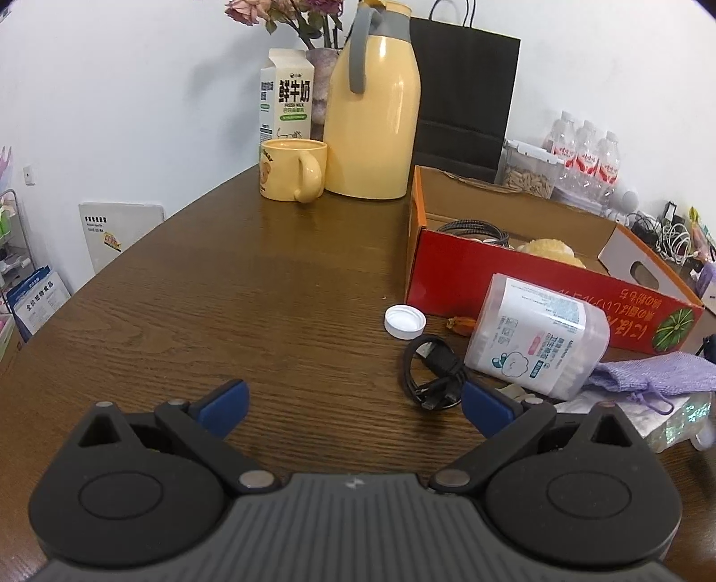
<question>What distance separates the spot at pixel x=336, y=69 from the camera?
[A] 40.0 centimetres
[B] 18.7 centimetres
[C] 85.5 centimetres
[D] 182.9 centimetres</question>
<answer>[A] 40.0 centimetres</answer>
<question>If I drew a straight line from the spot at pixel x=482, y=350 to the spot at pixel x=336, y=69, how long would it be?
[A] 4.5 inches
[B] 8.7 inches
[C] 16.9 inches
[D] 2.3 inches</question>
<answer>[C] 16.9 inches</answer>
